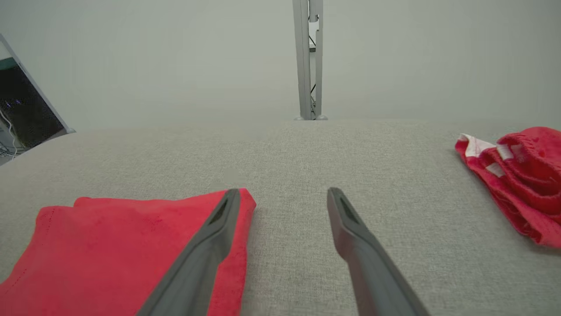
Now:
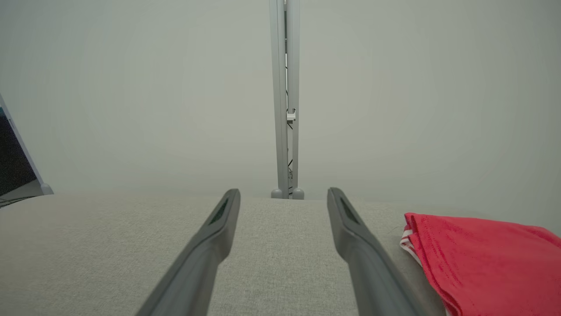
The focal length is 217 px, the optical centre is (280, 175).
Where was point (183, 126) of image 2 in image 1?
[193, 51]
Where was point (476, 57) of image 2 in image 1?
out of view
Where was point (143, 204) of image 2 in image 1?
[165, 131]
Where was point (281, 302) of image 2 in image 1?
[318, 206]
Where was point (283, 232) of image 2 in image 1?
[313, 147]
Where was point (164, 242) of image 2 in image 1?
[192, 160]
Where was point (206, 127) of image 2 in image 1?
[218, 49]
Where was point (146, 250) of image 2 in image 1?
[175, 168]
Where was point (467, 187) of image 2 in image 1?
[515, 106]
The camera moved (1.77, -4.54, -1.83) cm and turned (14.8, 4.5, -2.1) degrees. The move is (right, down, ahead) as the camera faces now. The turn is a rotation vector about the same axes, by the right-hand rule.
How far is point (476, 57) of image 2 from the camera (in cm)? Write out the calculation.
Same point in image 1: out of view, so can't triangulate
Estimated depth ≈ 51.6 cm
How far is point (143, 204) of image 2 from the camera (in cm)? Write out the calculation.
Same point in image 1: (165, 131)
Lens distortion: small
Without the rotation = (165, 131) rotated by (-14.8, -4.5, 2.1) degrees = (146, 182)
Disparity in y = 182 - 204 = -22 px
Pixels from centre = 182 - 175 = 7 px
Depth = (focal length · move down - pixels from centre · move ahead) / disparity = (217 · (-4.54) - 7 · (-1.83)) / (-22) = (-985.18 - (-12.81)) / (-22) = -972.37 / (-22) = 44.2 cm
